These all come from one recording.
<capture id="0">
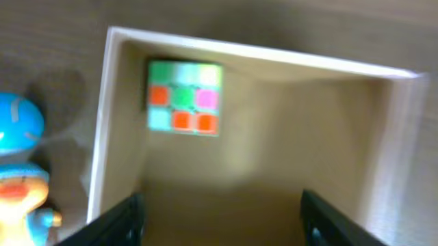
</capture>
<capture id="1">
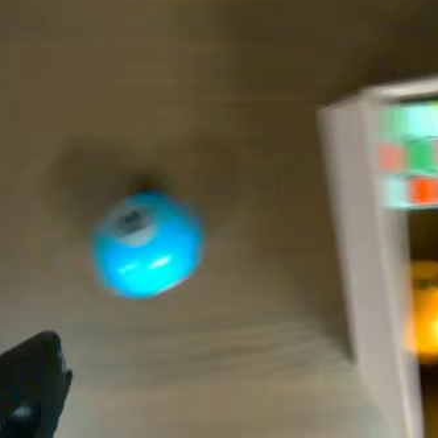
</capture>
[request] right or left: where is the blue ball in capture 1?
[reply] Left.
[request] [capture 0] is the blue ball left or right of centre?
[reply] Left.
